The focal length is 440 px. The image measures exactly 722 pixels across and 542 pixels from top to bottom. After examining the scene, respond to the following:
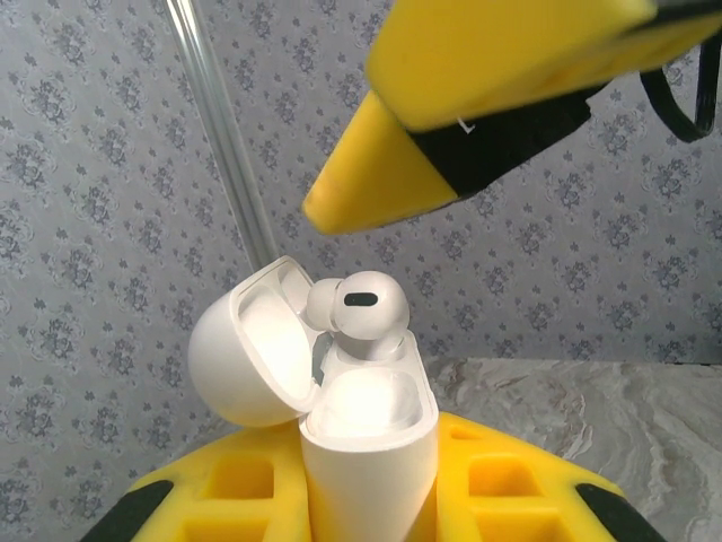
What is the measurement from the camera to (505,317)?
0.725 m

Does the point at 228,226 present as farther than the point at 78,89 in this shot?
Yes

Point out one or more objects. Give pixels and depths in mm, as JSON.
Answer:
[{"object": "lid", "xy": [248, 350], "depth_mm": 64}, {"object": "open charging case", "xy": [372, 418], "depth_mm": 67}]

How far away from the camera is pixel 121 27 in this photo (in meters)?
0.612

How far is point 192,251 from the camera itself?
70.9cm

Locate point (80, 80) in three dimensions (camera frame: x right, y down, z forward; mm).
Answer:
(-354, -242, 557)

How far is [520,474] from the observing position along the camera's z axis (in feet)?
0.221

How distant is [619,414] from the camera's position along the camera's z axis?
1.688 ft

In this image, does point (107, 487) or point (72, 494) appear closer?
point (72, 494)

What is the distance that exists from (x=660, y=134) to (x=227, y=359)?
64.5 cm

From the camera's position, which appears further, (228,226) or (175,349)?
(228,226)

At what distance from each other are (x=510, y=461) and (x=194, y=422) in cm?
71.4

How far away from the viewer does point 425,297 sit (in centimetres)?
77.1

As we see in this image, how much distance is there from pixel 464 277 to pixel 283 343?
67.7 cm

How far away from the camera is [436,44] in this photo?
61 millimetres

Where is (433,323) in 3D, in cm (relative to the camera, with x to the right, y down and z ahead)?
(13.3, 9.2, 78.4)

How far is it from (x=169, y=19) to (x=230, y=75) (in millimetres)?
116

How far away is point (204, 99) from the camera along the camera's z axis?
72.9 cm
